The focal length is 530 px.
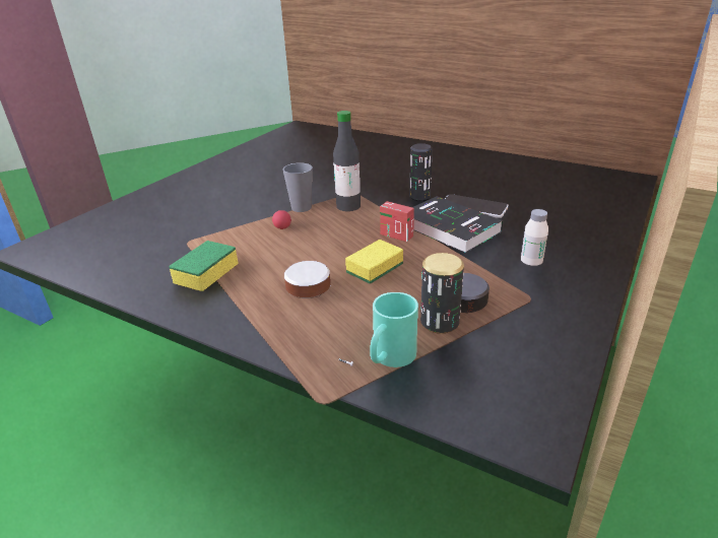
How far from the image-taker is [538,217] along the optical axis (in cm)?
100.9

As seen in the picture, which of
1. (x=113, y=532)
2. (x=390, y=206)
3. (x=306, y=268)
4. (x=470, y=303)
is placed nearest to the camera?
(x=470, y=303)

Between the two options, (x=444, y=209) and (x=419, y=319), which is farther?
(x=444, y=209)

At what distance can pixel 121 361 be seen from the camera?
5.793ft

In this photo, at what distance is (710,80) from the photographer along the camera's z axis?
675mm

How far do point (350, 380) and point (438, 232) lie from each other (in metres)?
0.463

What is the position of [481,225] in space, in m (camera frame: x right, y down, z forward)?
(0.267, -0.094, 1.142)

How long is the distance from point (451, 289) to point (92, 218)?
936 millimetres

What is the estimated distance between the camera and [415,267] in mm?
1062

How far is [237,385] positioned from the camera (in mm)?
1651

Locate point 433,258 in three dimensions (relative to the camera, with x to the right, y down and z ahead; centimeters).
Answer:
(12.0, -1.7, 85.2)

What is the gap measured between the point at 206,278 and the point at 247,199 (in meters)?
0.412

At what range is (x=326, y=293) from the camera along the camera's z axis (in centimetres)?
99.4

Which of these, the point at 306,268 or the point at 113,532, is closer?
the point at 306,268

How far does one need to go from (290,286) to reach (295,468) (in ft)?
2.077

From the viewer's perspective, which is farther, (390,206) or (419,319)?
(390,206)

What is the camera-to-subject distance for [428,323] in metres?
0.877

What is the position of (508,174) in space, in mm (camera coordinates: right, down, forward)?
(417, -265, 1467)

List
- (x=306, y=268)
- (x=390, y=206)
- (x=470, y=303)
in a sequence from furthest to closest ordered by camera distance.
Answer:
(x=390, y=206), (x=306, y=268), (x=470, y=303)

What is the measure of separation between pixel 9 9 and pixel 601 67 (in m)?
1.900

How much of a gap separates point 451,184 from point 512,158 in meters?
0.274

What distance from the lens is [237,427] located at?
150.5 cm

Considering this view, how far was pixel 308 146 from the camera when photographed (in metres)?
1.714
